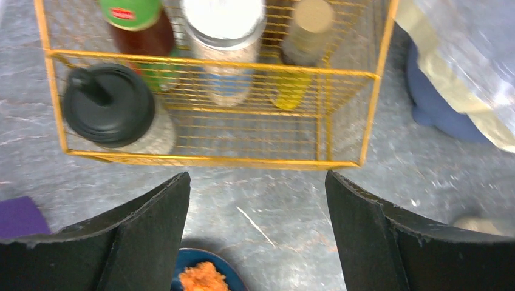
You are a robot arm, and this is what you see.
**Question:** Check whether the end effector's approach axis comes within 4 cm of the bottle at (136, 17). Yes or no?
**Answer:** No

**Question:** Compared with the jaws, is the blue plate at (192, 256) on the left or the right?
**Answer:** left

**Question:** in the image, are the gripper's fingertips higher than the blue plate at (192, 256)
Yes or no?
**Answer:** Yes

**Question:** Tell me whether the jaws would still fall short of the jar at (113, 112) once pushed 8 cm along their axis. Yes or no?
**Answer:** No

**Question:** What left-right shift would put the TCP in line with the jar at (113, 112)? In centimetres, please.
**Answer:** 10.5 left

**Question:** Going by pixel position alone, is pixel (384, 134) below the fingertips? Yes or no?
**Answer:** No

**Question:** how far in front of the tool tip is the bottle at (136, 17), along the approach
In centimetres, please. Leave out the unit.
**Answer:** 10.3

